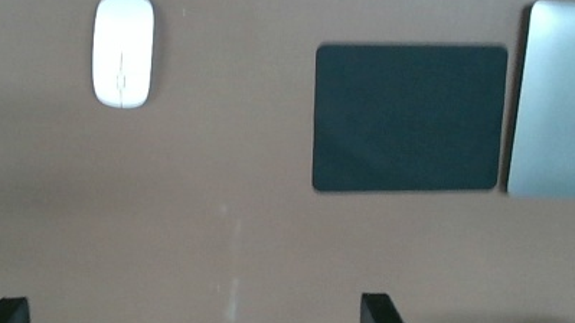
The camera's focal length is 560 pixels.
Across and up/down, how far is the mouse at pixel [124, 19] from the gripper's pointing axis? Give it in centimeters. left by 9.9 cm, up by 10.2 cm
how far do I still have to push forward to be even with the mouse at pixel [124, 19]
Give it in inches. 15.8 in
